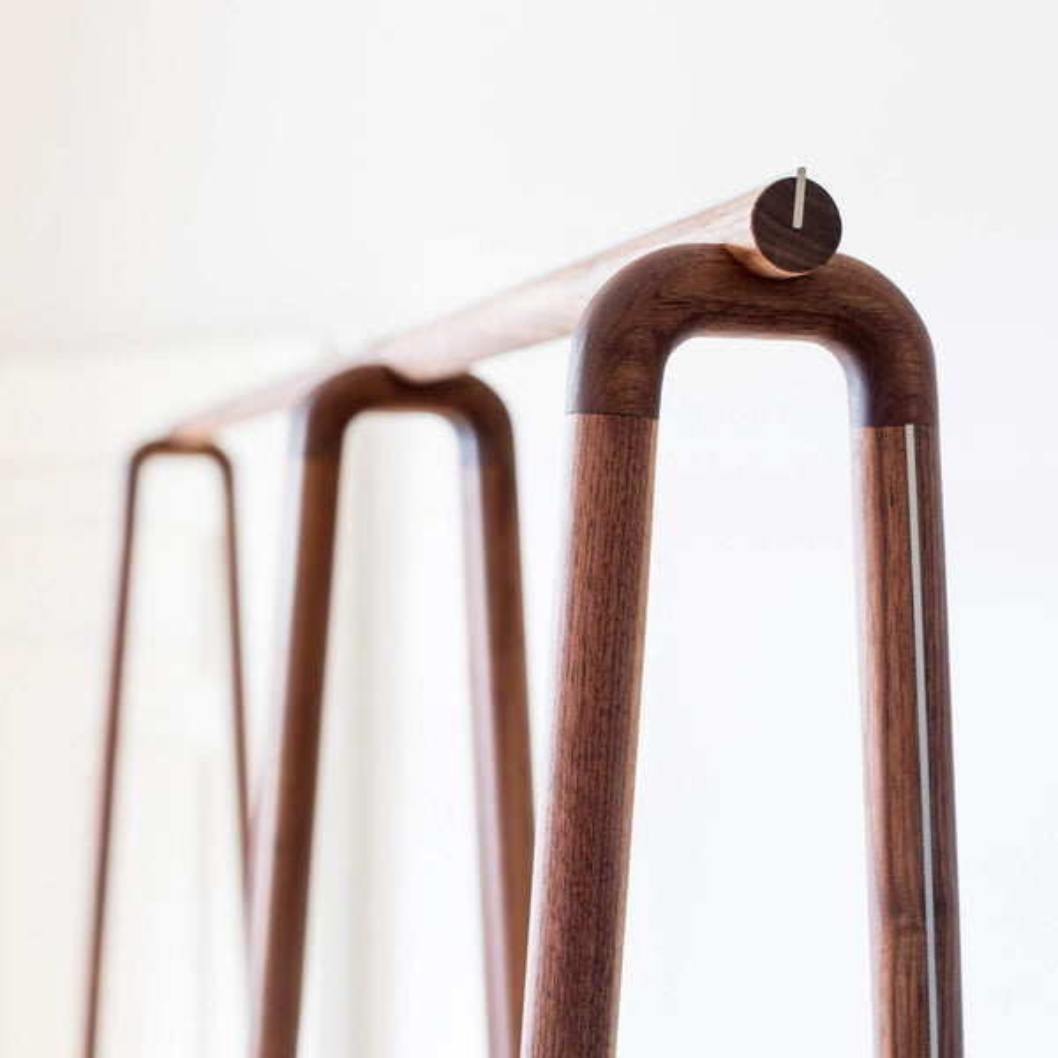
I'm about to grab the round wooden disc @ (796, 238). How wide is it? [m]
0.035 m
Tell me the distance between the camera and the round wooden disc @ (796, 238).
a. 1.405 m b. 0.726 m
b
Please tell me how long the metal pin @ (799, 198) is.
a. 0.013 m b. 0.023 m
b
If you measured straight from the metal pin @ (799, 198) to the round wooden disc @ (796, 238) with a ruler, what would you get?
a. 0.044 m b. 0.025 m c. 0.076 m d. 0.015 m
d
